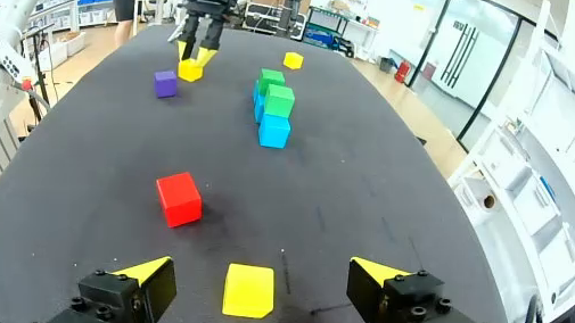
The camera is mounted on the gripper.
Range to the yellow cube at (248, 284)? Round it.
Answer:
14cm
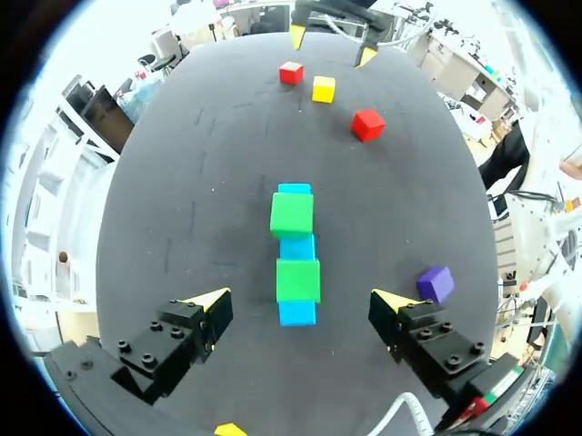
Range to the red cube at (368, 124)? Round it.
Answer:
21cm
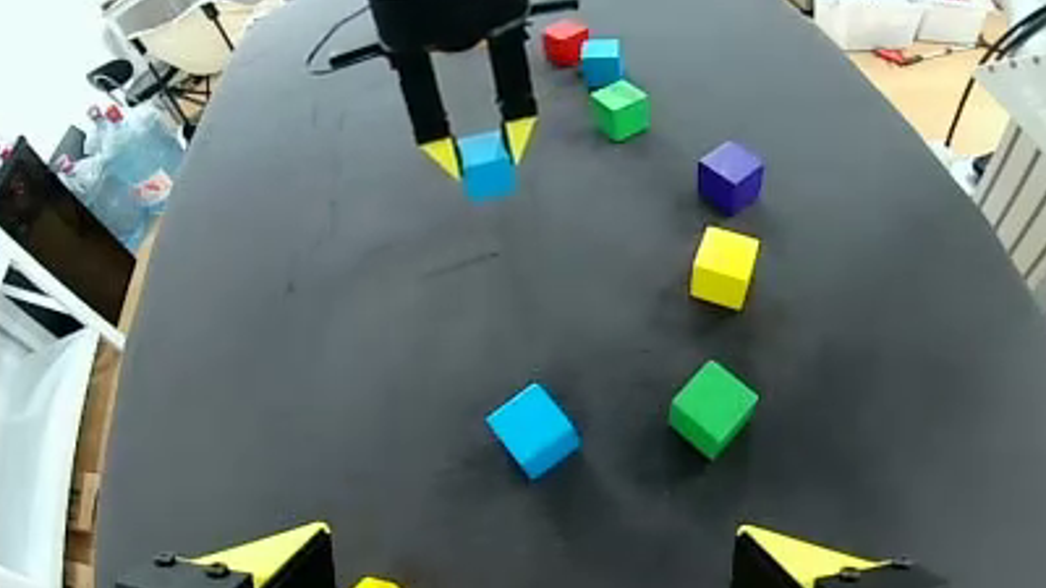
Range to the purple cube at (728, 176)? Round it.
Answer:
31cm
